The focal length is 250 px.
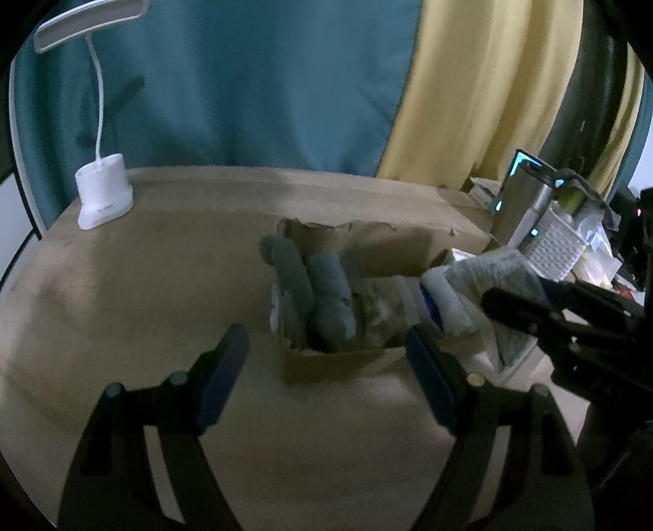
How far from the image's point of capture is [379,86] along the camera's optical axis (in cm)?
34.6

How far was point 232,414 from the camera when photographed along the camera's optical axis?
150 millimetres

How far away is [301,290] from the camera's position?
17.0cm

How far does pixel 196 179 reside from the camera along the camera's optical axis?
379 mm

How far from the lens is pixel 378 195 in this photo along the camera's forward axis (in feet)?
1.421

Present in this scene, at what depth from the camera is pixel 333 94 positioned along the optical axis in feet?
1.155

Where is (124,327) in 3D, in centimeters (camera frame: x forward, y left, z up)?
(17.3, 18.8, -5.9)

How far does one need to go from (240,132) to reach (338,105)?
179 mm

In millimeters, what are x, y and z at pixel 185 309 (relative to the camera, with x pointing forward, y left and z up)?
(205, 130, -42)

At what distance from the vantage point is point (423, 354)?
0.302 feet

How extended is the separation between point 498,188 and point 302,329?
1.870ft

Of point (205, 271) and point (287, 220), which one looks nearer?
point (287, 220)

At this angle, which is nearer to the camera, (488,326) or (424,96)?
(488,326)

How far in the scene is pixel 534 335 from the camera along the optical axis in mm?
98

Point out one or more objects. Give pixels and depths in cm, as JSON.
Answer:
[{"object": "wooden table", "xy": [143, 294], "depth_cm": 20.3}]

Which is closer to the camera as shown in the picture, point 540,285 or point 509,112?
point 540,285

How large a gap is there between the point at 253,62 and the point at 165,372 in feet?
1.390

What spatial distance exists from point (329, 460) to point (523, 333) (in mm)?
153
